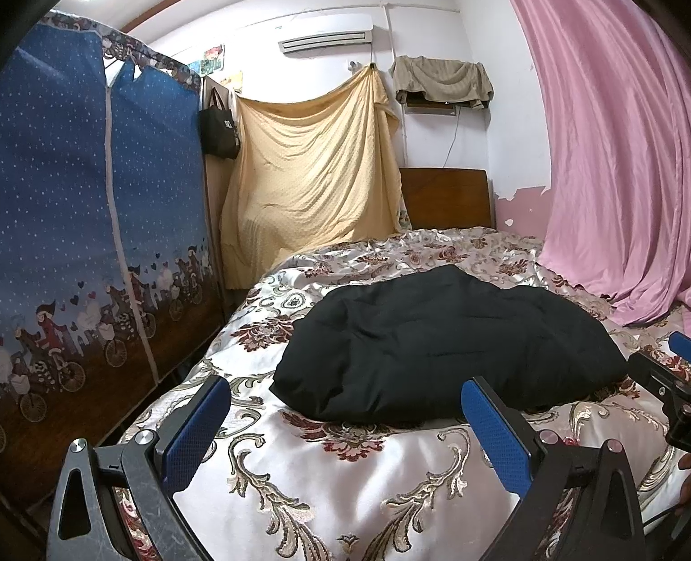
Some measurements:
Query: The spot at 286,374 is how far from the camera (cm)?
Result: 29.1 centimetres
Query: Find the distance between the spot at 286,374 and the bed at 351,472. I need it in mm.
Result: 141 millimetres
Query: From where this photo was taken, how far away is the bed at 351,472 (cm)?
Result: 17.7 centimetres
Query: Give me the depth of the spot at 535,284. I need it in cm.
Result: 70.7 centimetres
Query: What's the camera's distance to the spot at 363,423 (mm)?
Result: 283 millimetres
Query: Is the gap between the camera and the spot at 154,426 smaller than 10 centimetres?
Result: No
